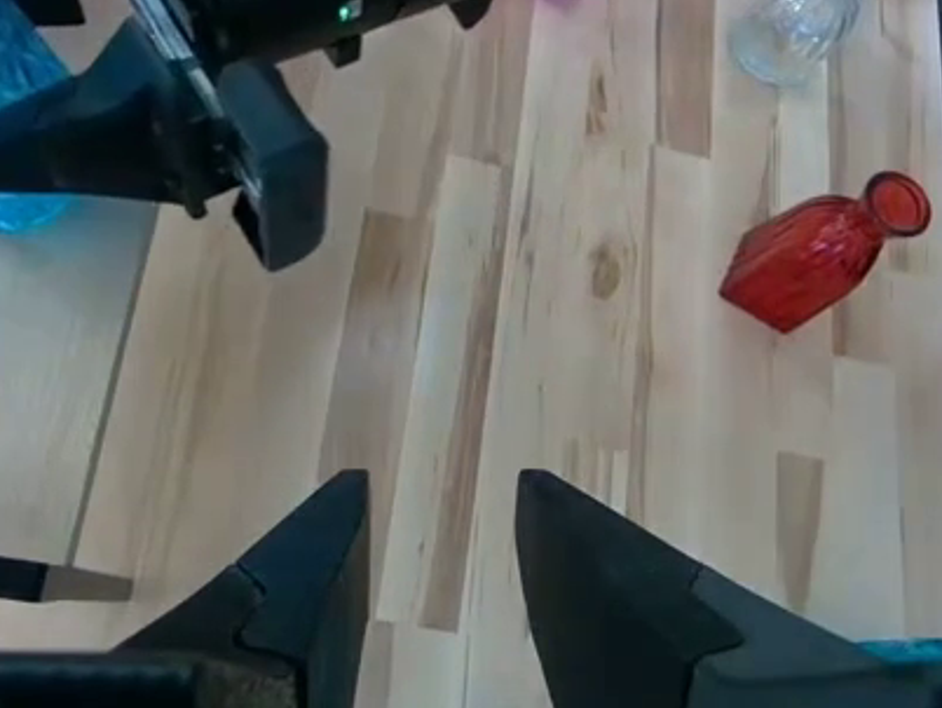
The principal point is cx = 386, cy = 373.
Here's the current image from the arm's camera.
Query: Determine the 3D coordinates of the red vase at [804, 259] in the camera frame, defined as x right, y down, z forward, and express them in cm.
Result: (23.9, -6.5, 42.9)
